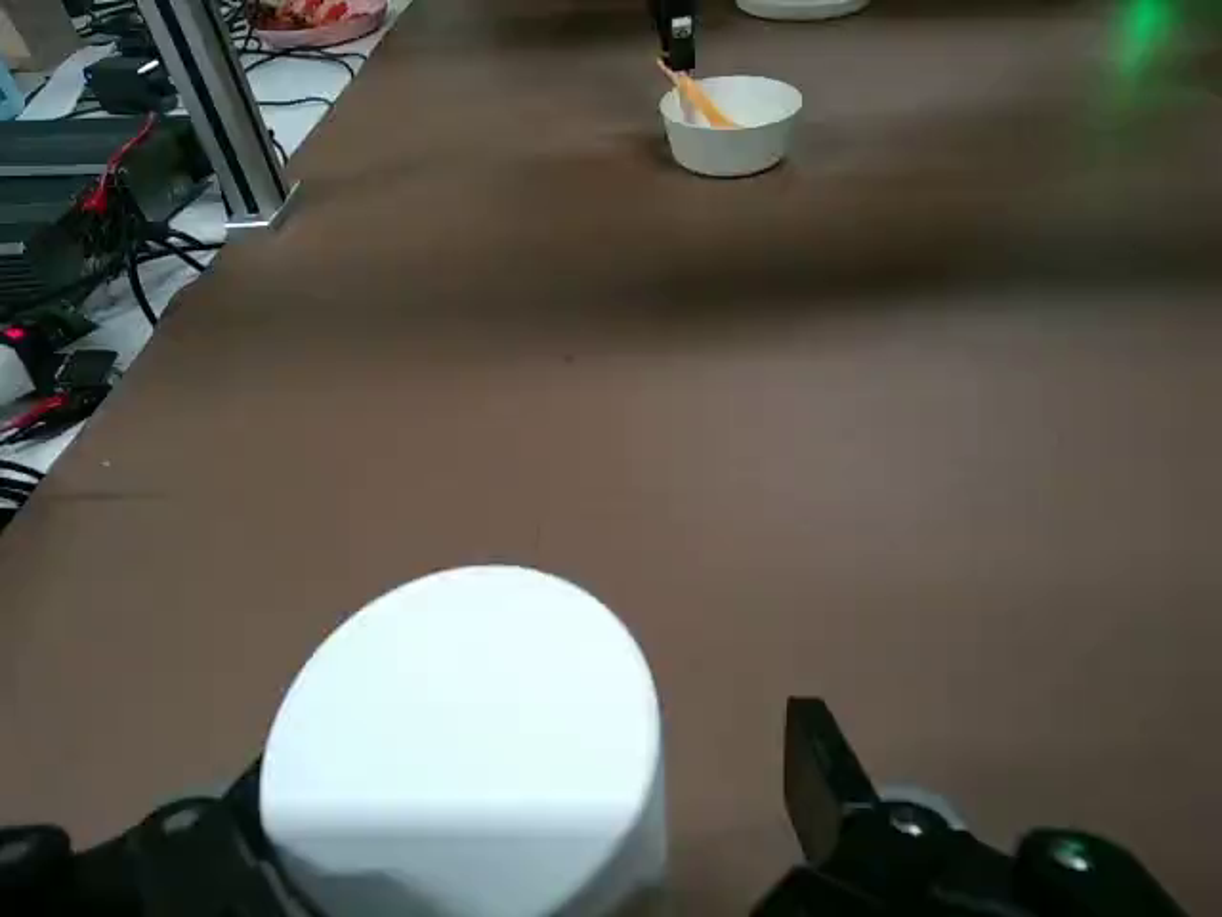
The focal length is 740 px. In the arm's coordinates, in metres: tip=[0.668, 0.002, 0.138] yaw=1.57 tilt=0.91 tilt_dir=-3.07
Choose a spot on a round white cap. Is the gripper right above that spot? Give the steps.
Round white cap: pixel (464, 753)
Where the gripper would land: (575, 709)
Offset right in the image ≈ -0.008 m
Offset up in the image ≈ -0.029 m
Image right, in the arm's axes = (cos(yaw), sin(yaw)) = (cos(1.57), sin(1.57)) = (0.001, 1.000)
Image up, in the arm's axes = (-sin(yaw), cos(yaw)) = (-1.000, 0.001)
Move = offset right × image right + offset up × image up = -0.008 × (0.001, 1.000) + (-0.029) × (-1.000, 0.001) = (0.029, -0.008) m
Goal = tip + move = (0.668, 0.002) + (0.029, -0.008) = (0.697, -0.006) m
Length of the move = √(0.029² + (-0.008)²) = 0.030 m
Lined up (within 0.02 m)? 0.030 ≥ 0.02, so no
